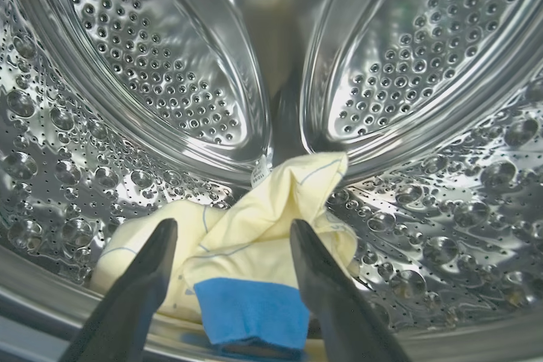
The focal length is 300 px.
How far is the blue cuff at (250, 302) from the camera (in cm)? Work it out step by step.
True size ≈ 3.0 cm
Edge pixels: (249, 342), (252, 281)
Size in pixels = √((252 − 249)² + (342 − 281)²) = 61 px
Depth = focal length × true size ÷ size in pixels = 300 × 3.0 ÷ 61 = 14.8 cm
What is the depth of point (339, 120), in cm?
31.9
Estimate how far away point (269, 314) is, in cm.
15.0
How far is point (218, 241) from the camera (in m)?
0.172
